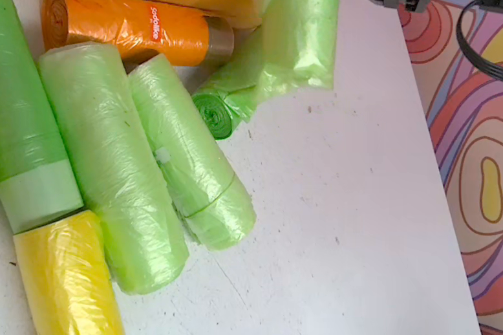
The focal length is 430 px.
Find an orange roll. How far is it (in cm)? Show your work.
Position in the image: (145, 27)
Edge pixels: (41, 15), (234, 46)
Size in pixels = sqrt((234 - 41)^2 + (46 - 15)^2) = 195 px
Real size ≈ 14.8 cm
Depth = focal length * real size / size in pixels = 430 * 14.8 / 195 = 32.6 cm
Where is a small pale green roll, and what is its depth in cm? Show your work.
Position in the image: (210, 197)
Edge pixels: (134, 70), (236, 242)
Size in pixels = sqrt((236 - 134)^2 + (242 - 70)^2) = 200 px
Real size ≈ 13.2 cm
Depth = focal length * real size / size in pixels = 430 * 13.2 / 200 = 28.4 cm
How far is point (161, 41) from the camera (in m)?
0.315
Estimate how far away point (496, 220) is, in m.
0.672
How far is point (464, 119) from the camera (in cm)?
70.4
